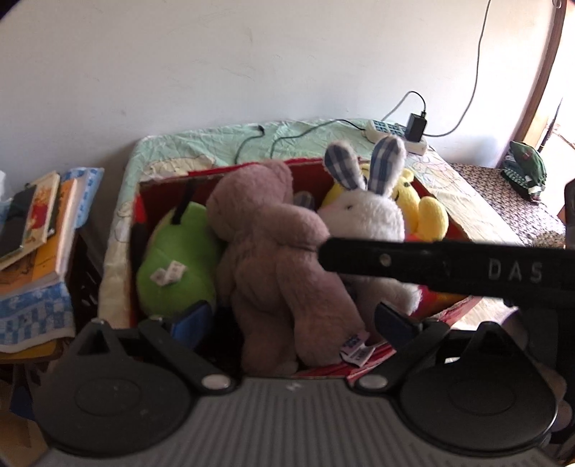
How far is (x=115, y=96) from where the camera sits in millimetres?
429

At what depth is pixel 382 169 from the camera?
0.615ft

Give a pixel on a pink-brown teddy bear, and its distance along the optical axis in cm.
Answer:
(273, 258), 15.8 cm

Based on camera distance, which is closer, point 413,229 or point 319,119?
point 413,229

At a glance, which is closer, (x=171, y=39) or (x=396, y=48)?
(x=171, y=39)

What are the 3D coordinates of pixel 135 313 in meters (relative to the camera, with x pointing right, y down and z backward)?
(-0.100, 0.046, -0.139)

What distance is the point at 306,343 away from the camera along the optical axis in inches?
5.23

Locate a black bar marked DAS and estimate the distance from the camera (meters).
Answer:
(454, 268), 0.074 meters

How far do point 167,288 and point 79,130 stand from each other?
0.60 m

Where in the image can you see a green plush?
(176,258)

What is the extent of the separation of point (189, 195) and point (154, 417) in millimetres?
181

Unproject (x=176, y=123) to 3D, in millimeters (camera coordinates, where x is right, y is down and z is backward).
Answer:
(-284, -274, -547)

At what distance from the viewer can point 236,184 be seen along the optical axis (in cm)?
17.7

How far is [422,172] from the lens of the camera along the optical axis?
57.0cm

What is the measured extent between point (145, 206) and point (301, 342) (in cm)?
18.6

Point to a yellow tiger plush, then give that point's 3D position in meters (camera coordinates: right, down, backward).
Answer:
[428,215], at (0.116, -0.021, -0.217)

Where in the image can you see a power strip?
(396,130)

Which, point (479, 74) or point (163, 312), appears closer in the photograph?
point (163, 312)

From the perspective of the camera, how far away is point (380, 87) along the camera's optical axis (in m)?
0.67

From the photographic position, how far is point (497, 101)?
0.83 meters

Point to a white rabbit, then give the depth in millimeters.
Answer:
(363, 215), 175 millimeters

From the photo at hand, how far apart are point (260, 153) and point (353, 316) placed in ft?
1.48

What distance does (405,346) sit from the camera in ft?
0.25
